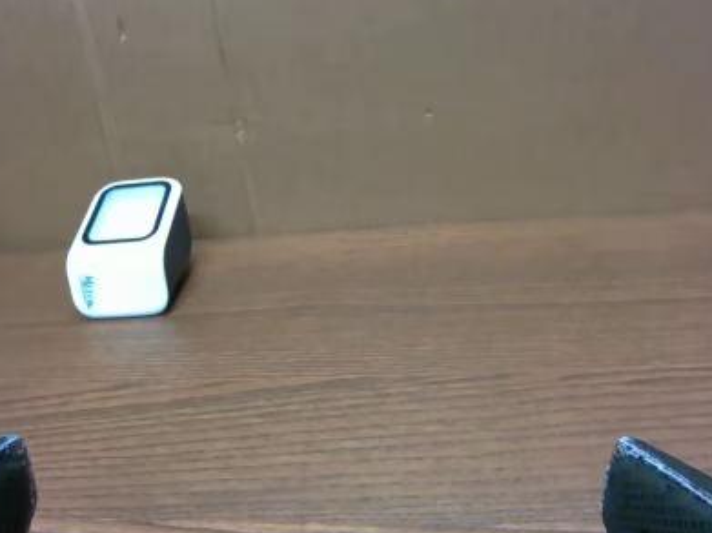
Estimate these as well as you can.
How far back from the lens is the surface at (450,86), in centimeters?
Approximately 56.3 centimeters.

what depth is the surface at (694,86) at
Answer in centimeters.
The camera is 54.7 centimeters from the surface at (694,86).

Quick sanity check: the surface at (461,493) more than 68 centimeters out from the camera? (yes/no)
no

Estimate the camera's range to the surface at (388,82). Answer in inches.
Approximately 22.3 inches.

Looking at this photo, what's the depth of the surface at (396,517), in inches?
The depth is 11.9 inches.

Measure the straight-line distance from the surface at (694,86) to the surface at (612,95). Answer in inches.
The distance is about 2.7 inches.

